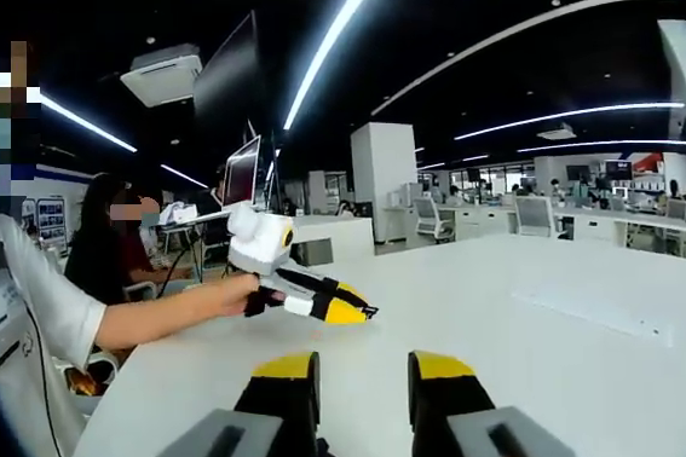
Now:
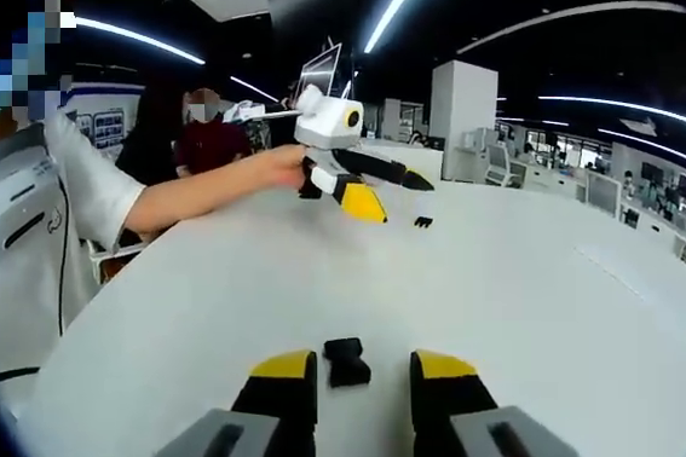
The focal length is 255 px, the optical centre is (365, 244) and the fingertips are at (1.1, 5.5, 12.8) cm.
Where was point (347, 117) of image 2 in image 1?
[284, 239]
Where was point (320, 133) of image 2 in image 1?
[261, 260]
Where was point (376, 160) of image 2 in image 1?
[311, 278]
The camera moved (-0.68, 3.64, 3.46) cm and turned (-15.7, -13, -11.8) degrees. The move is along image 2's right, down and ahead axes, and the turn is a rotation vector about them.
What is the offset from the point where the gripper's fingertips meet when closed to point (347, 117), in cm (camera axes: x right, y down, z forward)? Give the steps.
Same point in image 1: (284, 239)
Lens distortion: too large to triangulate
Estimated depth ~ 28.6 cm
Right of the camera ~ -2.2 cm
Down from the camera ~ -15.6 cm
From the fingertips = (right, down, depth) - fingertips = (-2.2, -15.6, 28.6) - (1.1, 5.5, 12.8) = (-3.3, -21.1, 15.8) cm
Would the fingertips close on that exact spot? no
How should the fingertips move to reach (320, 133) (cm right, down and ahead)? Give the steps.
Same point in image 1: (261, 260)
Lens distortion: too large to triangulate
Estimated depth ~ 28.1 cm
Right of the camera ~ -5.4 cm
Down from the camera ~ -13.3 cm
From the fingertips = (right, down, depth) - fingertips = (-5.4, -13.3, 28.1) - (1.1, 5.5, 12.8) = (-6.5, -18.8, 15.3) cm
Would the fingertips close on that exact spot? no
